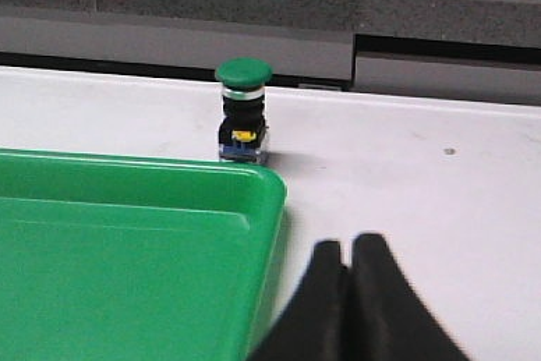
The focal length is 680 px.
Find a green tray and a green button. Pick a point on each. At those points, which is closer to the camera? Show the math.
Green tray: pixel (84, 292), depth ≈ 37.4 cm
Green button: pixel (241, 73), depth ≈ 45.6 cm
Comparison: 37.4 < 45.6
Closer to the camera: green tray
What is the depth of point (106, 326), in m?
0.353
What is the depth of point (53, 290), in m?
0.374
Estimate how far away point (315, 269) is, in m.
0.100
